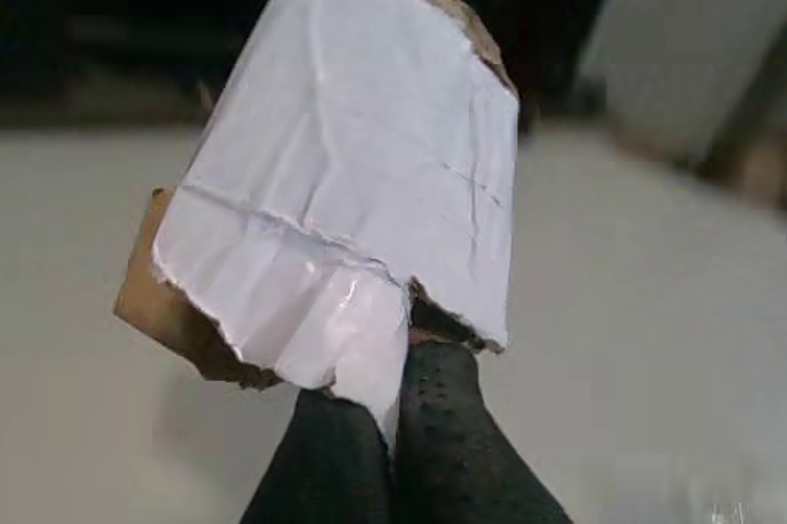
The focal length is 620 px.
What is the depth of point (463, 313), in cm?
10.2
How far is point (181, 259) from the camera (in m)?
0.092
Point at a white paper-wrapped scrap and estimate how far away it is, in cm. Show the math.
Pixel: (347, 178)
Edges: (214, 117), (509, 266)
Apparent span = √((509 − 214)² + (266 − 117)²) = 330 px
Actual span ≈ 6.0 cm
Depth = focal length × actual span / apparent span = 620 × 6.0 / 330 = 11.3 cm
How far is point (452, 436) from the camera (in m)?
0.070
